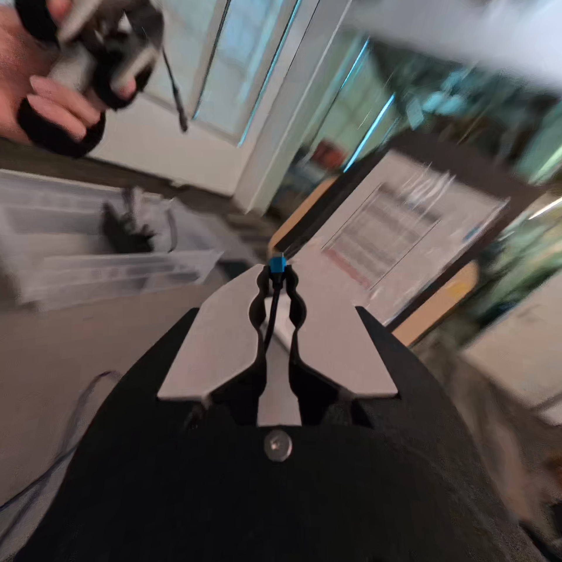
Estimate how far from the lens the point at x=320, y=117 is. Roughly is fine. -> 388 centimetres
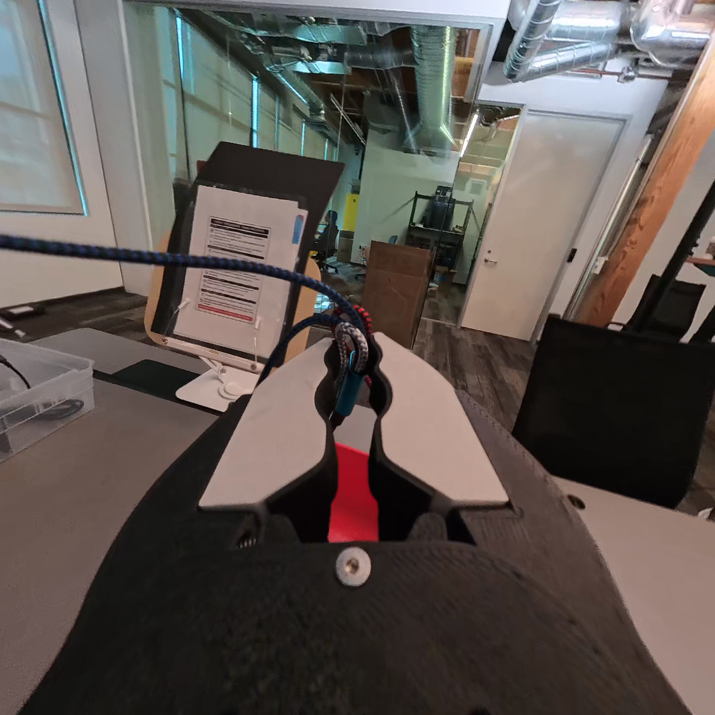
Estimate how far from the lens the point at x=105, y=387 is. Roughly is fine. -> 64 centimetres
